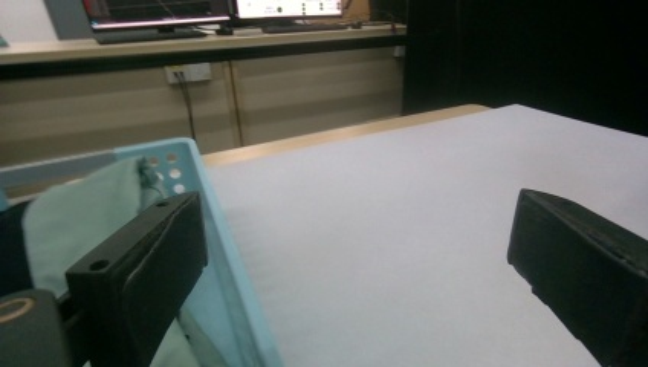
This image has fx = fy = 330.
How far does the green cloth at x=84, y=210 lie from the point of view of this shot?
21.1 centimetres
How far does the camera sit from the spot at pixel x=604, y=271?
6.5 centimetres
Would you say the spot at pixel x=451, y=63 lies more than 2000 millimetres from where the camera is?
Nope
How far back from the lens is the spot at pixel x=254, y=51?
108.7 centimetres
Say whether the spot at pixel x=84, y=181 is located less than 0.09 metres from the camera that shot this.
Nope
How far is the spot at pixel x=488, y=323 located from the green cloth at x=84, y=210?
27.3 centimetres
